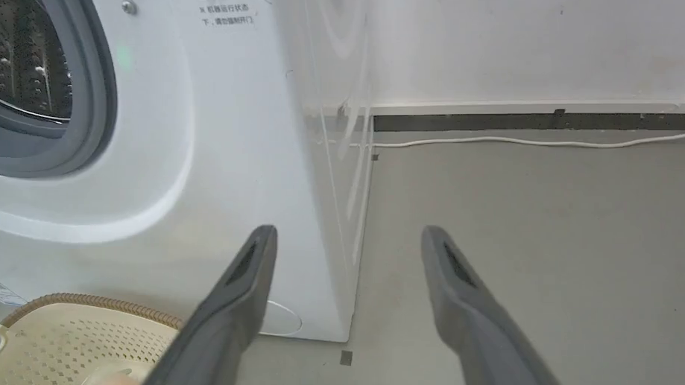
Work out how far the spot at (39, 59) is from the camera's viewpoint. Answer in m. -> approx. 0.488 m
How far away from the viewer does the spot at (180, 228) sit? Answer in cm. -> approx. 35.0 cm
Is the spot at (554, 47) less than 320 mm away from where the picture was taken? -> no
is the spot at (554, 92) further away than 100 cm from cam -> no
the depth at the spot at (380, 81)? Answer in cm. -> approx. 80.3 cm
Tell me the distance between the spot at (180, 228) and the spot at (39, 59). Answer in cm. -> approx. 36.0 cm
